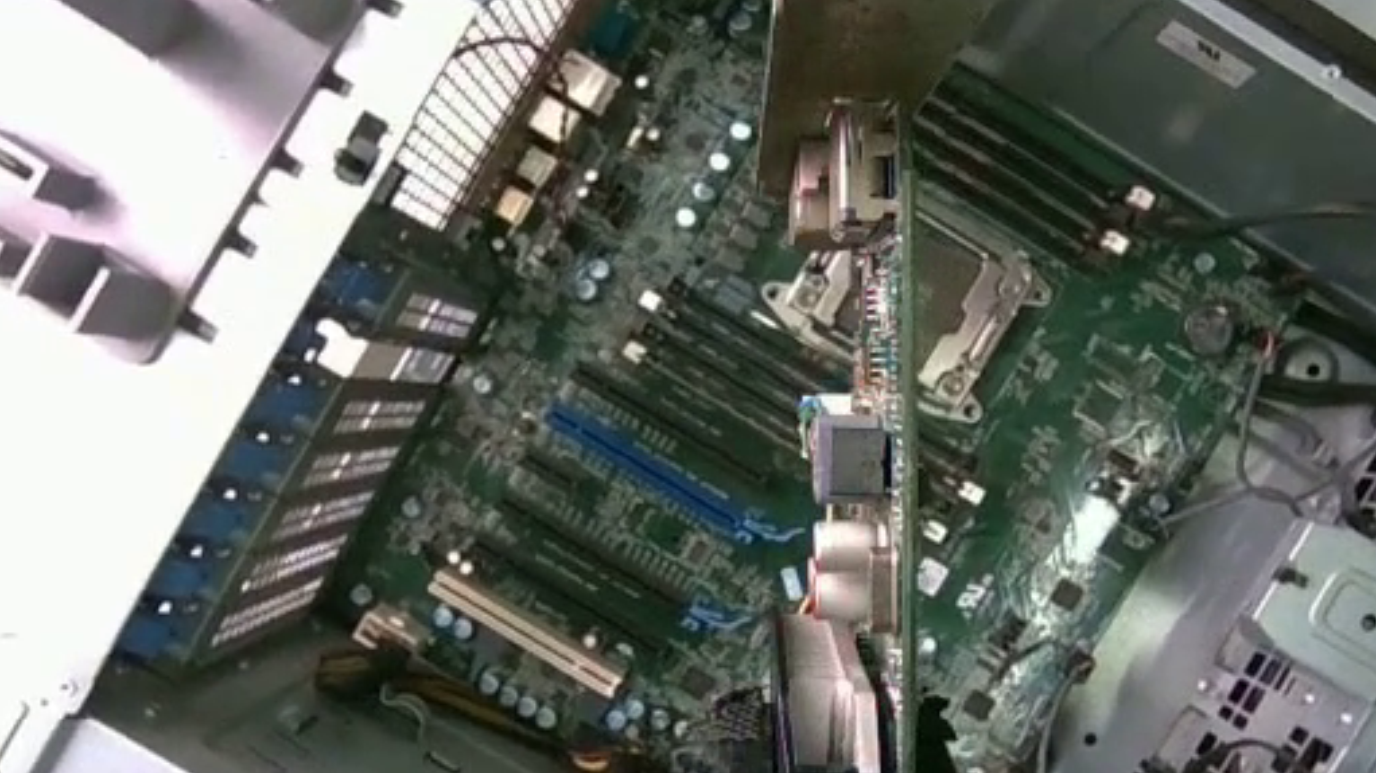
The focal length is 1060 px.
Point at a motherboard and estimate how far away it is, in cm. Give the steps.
Position in the image: (591, 526)
Edge pixels: (450, 232), (1112, 609)
Span in the image = √((1112 − 450)² + (609 − 232)²) = 762 px
True span ≈ 30.5 cm
Distance from the camera = focal length × true span ÷ span in the image = 1060 × 30.5 ÷ 762 = 42.4 cm
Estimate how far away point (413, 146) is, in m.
0.331
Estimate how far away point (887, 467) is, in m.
0.134
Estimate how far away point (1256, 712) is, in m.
0.422
